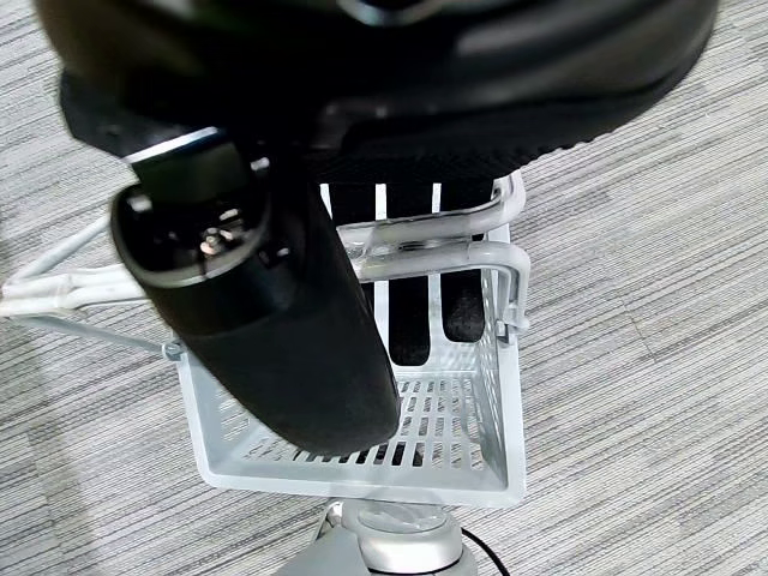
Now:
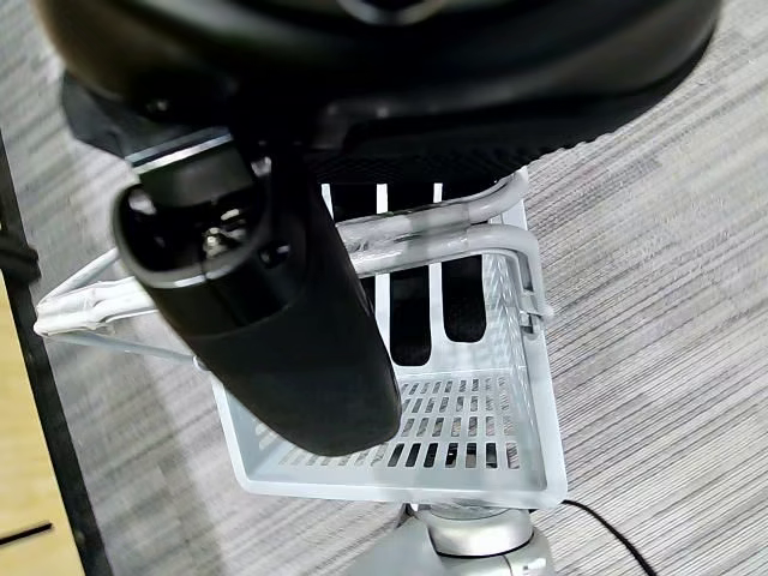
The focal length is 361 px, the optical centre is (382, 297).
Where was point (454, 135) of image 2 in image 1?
on the gripper
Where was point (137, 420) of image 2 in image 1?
[2, 380]
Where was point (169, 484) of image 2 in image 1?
[36, 459]
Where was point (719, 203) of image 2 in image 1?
[655, 249]
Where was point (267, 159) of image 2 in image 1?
on the gripper
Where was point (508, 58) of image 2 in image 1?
on the gripper
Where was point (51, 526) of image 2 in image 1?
out of view
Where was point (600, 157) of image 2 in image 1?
[561, 181]
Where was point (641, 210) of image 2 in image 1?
[587, 242]
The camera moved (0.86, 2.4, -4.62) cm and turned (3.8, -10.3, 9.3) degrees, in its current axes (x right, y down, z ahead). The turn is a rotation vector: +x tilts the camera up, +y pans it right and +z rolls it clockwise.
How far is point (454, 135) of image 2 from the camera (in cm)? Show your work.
Match in image 1: it moves with the camera, so can't triangulate
Estimated depth ≈ 5.3 cm
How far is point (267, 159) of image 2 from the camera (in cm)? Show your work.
Match in image 1: it moves with the camera, so can't triangulate
Estimated depth ≈ 5.0 cm
